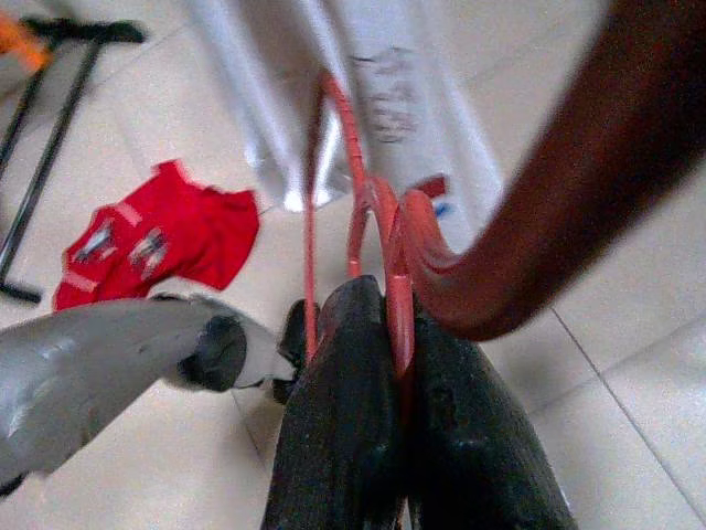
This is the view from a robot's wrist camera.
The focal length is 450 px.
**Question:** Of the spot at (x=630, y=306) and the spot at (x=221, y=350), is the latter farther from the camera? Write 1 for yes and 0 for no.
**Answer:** 0

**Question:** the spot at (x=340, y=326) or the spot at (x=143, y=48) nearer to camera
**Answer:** The spot at (x=340, y=326).

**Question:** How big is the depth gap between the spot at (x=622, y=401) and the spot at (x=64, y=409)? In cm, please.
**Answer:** Approx. 35.4 cm.

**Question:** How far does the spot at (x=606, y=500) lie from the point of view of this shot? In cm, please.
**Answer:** Approx. 60.7 cm.

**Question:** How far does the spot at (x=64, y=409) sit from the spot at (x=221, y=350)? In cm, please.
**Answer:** Approx. 16.8 cm.

